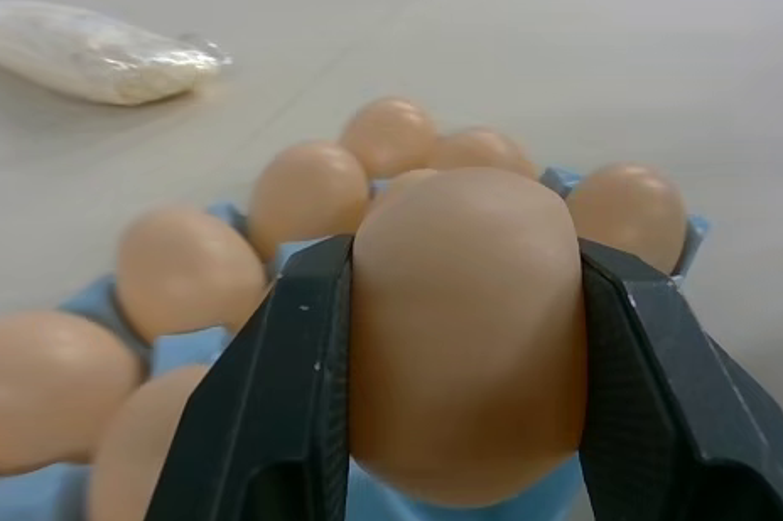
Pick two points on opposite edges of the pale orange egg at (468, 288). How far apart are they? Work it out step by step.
Physical size ≈ 4.7 cm
Opposite edges: (468, 169), (468, 504)
Size in the image = 504 - 169 = 335 px
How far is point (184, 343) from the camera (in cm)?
17.5
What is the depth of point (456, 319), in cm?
8.5
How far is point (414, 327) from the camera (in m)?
0.086
